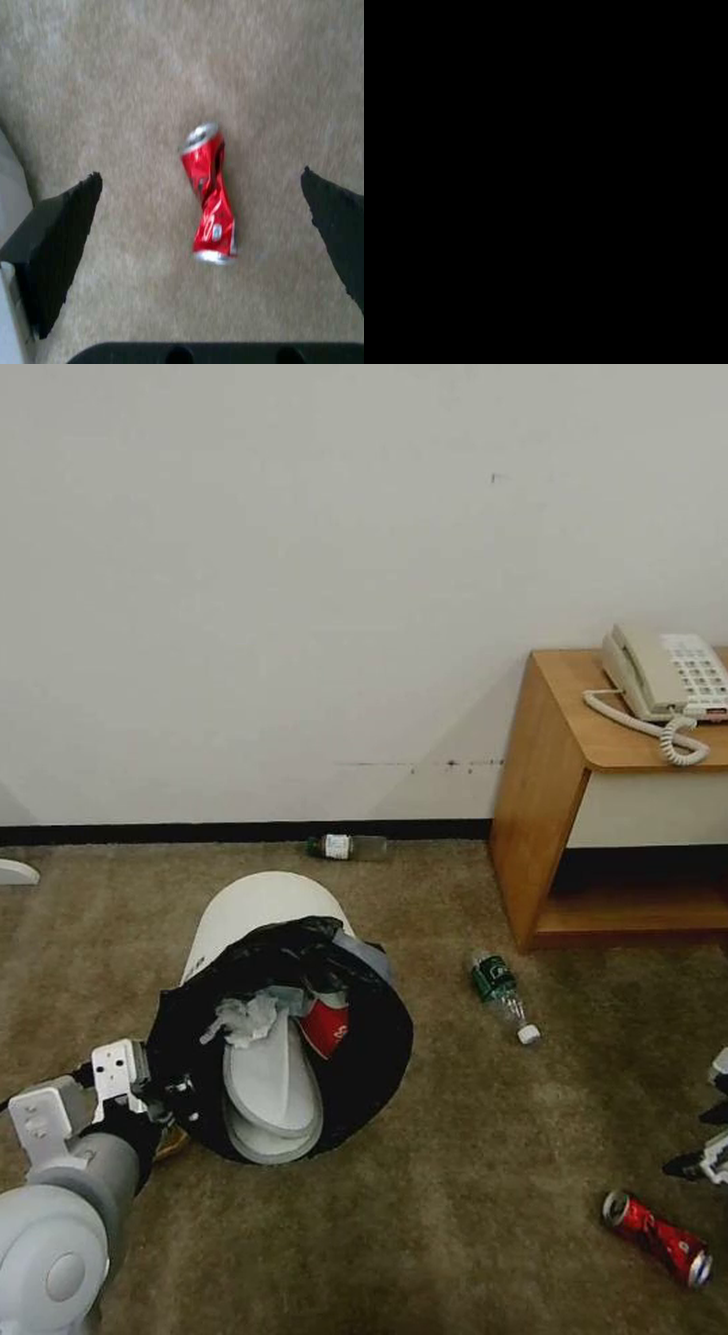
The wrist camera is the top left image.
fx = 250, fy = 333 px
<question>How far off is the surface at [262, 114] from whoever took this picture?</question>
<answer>approx. 300 mm</answer>
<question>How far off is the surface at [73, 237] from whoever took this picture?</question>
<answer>approx. 96 mm</answer>
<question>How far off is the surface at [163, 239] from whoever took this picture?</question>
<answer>approx. 353 mm</answer>
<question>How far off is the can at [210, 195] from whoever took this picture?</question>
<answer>approx. 289 mm</answer>
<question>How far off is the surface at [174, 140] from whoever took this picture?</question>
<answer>approx. 335 mm</answer>
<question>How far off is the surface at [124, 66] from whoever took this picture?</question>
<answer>approx. 342 mm</answer>
